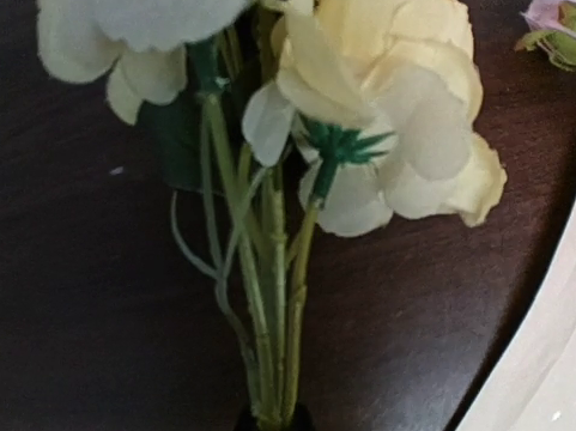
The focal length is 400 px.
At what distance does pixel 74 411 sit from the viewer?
0.12m

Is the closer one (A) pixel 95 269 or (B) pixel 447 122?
(B) pixel 447 122

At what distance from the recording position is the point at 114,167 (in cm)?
12.5

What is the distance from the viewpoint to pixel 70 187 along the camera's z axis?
0.12 m

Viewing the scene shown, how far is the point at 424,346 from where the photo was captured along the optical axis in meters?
0.12

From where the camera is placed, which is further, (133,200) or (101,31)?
(133,200)

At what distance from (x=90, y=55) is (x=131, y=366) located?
0.10 metres

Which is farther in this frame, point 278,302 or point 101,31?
point 278,302

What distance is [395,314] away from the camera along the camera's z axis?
0.12 meters

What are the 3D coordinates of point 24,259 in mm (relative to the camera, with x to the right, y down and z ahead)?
(-95, 16, 123)

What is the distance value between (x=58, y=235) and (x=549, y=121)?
177 millimetres

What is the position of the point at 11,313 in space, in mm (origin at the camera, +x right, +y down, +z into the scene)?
(-102, 36, 121)

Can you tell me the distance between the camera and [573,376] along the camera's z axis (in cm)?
11.2

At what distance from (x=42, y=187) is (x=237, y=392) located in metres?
0.10

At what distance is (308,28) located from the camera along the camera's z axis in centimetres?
6.0

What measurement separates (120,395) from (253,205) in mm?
87

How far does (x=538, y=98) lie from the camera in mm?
122
